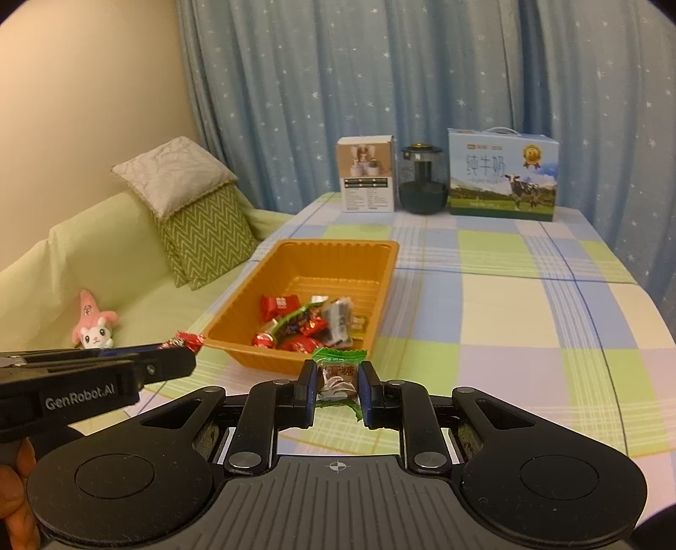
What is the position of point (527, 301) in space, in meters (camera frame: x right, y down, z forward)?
(0.298, 0.014, 0.433)

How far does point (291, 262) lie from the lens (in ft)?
1.843

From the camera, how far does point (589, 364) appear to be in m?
0.309

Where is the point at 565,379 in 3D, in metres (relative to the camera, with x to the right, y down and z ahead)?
(0.281, 0.107, 0.304)

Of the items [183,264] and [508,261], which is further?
[183,264]

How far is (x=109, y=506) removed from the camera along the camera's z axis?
3.5 cm

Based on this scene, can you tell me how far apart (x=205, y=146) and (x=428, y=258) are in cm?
151.6

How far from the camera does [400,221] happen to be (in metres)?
0.726

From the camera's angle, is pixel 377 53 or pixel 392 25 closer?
pixel 392 25

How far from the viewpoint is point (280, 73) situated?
1118 mm

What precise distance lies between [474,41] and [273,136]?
96.7 centimetres

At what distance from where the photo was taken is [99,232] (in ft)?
3.364

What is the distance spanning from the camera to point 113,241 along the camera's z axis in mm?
1074

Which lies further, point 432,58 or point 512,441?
point 432,58

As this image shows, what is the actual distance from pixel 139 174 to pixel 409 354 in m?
1.314

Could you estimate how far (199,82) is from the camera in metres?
1.254

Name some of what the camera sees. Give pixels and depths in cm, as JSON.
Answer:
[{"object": "green-wrapped candy", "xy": [338, 372], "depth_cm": 13.5}]

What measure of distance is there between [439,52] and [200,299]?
48.85 inches
